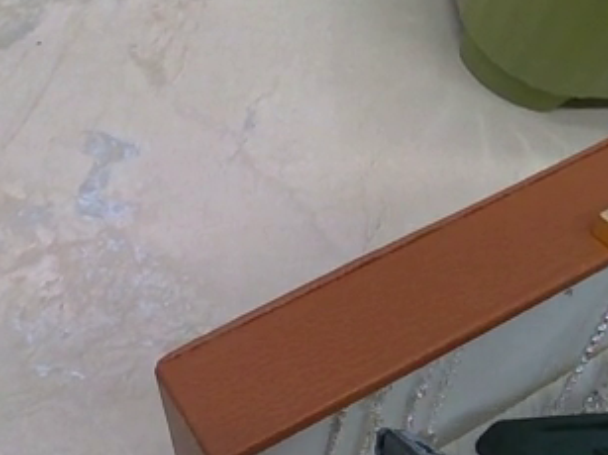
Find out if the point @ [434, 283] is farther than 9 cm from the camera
yes
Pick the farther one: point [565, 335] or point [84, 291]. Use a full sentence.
Between point [565, 335] and point [84, 291], the one lying at greater depth is point [84, 291].
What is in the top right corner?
It's a green, rounded object, only partly in view.
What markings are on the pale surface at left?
Blotchy, marble-like patches and streaks
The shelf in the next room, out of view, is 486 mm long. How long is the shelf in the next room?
The shelf in the next room is 486 mm long.
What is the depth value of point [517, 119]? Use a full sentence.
In this image, the depth of point [517, 119] is roughly 48.5 cm.
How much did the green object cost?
The photo doesn't show its price, so I can't tell.
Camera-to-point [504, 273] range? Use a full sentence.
From the viewpoint of this photo, point [504, 273] is 17.5 cm away.
